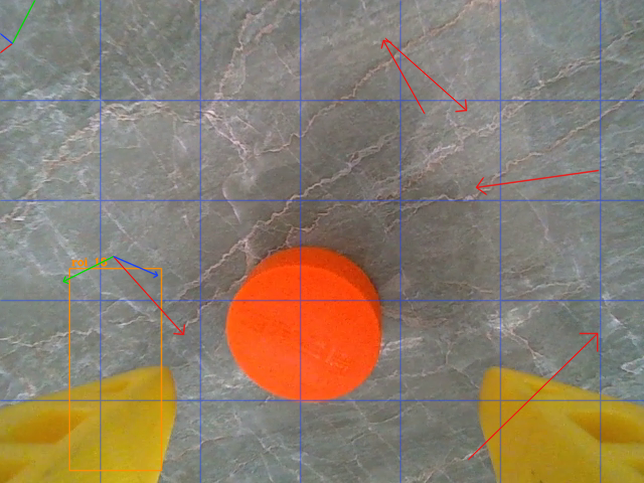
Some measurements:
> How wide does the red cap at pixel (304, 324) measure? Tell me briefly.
I'd put it at 4.9 centimeters.
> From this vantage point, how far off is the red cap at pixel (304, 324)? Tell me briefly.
12.4 centimeters.
